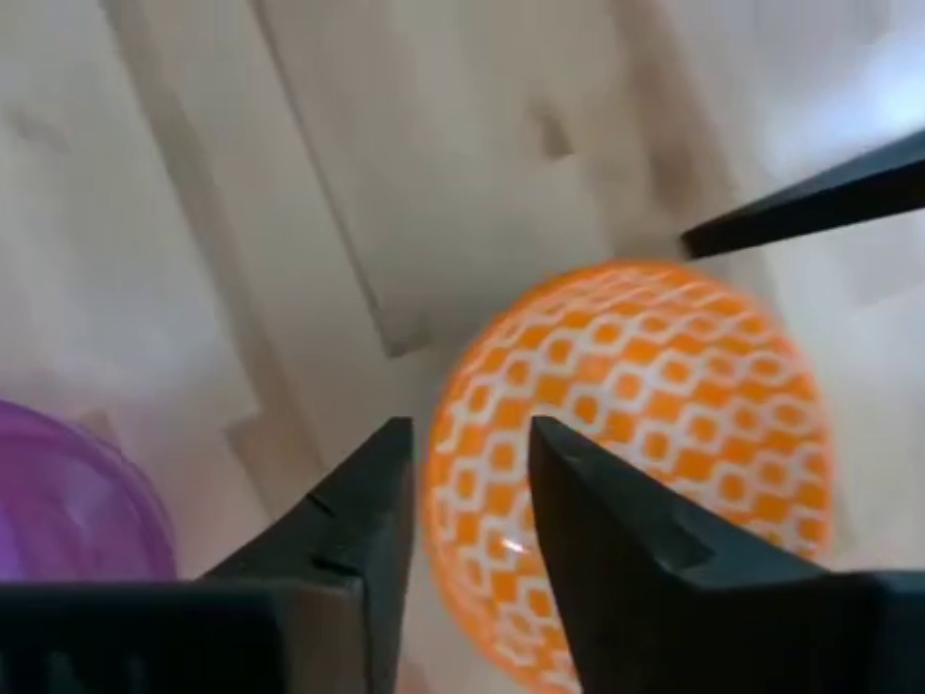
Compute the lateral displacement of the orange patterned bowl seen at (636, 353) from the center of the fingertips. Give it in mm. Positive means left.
-49
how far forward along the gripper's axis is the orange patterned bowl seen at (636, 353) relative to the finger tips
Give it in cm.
7.0
